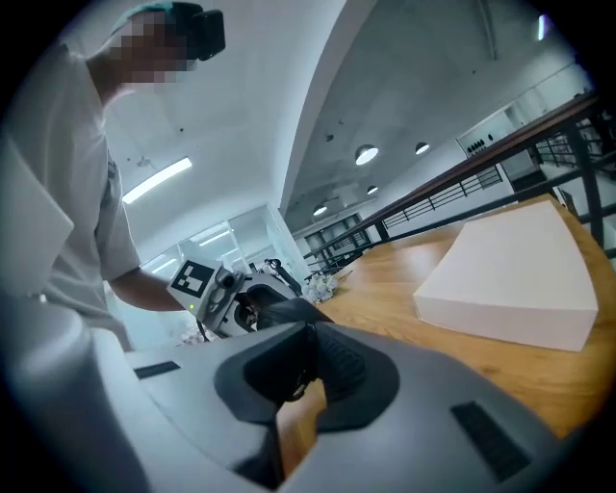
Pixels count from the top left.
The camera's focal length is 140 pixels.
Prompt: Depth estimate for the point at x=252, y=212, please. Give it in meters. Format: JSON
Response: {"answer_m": 2.887}

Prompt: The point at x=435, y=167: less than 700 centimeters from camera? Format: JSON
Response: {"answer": true}

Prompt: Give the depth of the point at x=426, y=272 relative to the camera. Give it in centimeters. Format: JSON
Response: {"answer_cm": 32.7}

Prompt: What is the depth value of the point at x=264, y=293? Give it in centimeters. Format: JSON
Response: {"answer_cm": 22.6}

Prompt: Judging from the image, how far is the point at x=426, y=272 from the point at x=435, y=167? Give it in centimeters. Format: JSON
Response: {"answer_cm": 562.8}

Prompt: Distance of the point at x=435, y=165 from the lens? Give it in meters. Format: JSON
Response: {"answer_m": 3.435}

